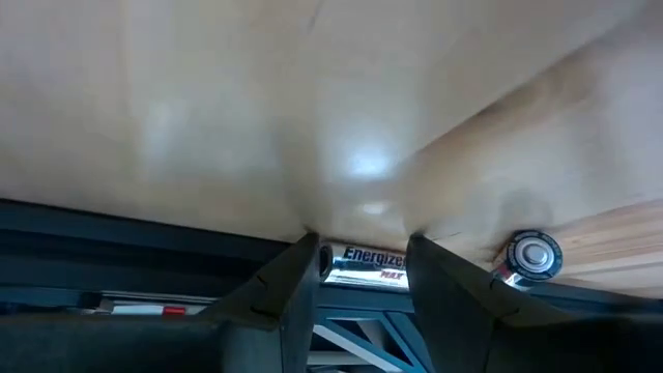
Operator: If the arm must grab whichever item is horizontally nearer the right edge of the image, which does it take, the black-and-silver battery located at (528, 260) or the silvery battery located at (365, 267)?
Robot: the black-and-silver battery
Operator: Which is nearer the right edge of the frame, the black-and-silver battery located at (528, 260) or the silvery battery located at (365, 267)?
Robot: the black-and-silver battery
